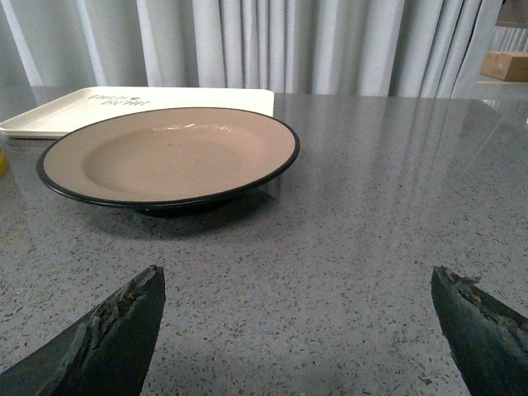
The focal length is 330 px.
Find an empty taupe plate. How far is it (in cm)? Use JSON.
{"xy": [169, 157], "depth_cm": 34.5}
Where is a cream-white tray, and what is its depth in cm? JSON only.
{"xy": [100, 106], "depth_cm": 57.5}
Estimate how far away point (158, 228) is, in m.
0.26
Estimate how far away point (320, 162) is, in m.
0.38
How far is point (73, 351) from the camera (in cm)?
6.4
